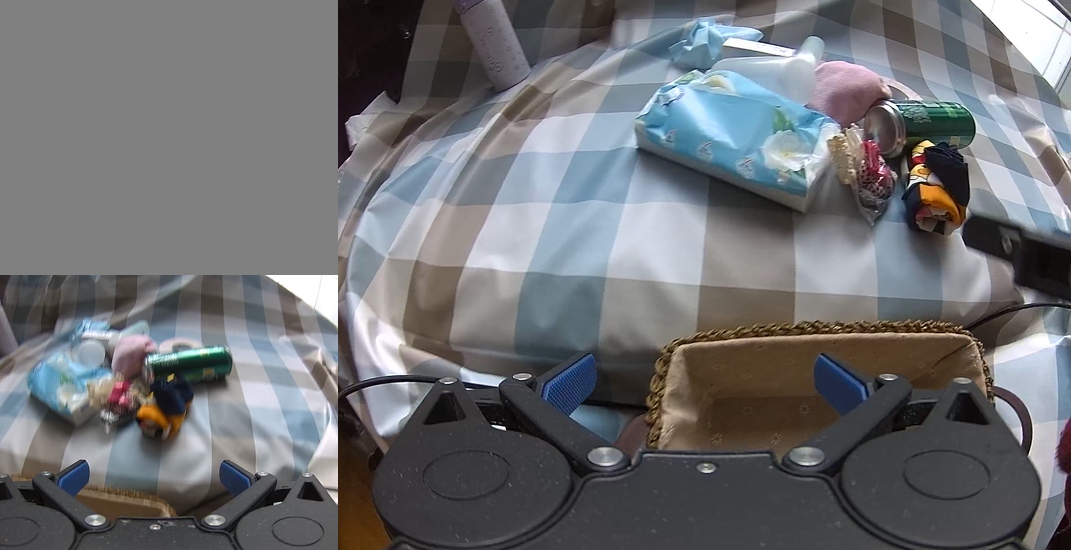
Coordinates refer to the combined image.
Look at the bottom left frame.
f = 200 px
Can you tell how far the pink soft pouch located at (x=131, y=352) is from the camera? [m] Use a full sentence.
The estimated depth of the pink soft pouch located at (x=131, y=352) from the camera is 0.305 metres.
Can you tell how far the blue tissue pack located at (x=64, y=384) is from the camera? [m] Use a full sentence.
The estimated depth of the blue tissue pack located at (x=64, y=384) from the camera is 0.253 metres.
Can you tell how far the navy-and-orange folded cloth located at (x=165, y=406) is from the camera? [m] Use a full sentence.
The estimated depth of the navy-and-orange folded cloth located at (x=165, y=406) from the camera is 0.230 metres.
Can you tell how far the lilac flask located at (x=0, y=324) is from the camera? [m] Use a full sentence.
The estimated depth of the lilac flask located at (x=0, y=324) from the camera is 0.389 metres.
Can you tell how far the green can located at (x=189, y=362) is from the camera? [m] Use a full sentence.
The estimated depth of the green can located at (x=189, y=362) from the camera is 0.297 metres.
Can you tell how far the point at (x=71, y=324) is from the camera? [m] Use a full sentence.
The estimated depth of the point at (x=71, y=324) from the camera is 0.494 metres.
